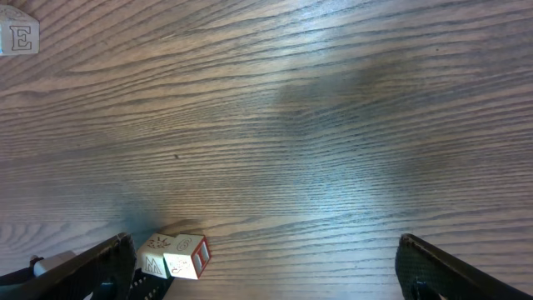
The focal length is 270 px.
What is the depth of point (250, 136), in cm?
21.6
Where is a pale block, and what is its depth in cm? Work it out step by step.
Location: (187, 254)
Edges: (164, 254), (210, 258)
Span in the image = √((210 − 164)² + (258 − 254)²) = 46 px
Physical span ≈ 4.6 cm
Distance from the camera = focal length × physical span / span in the image = 270 × 4.6 / 46 = 27.0 cm
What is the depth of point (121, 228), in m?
0.309
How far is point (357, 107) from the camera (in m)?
0.184
